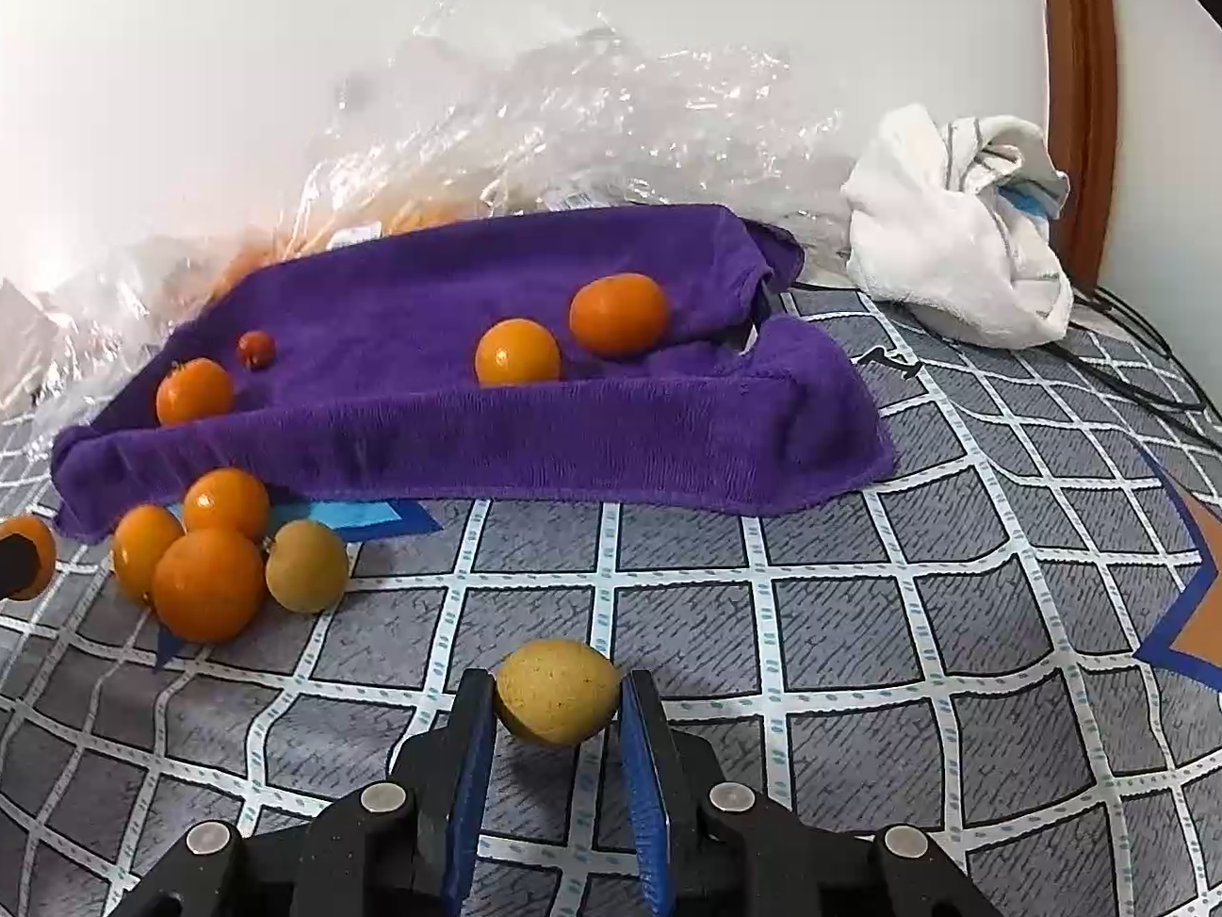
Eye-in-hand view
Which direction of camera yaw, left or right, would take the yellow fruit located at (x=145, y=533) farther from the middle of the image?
right
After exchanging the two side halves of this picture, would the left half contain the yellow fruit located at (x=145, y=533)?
no
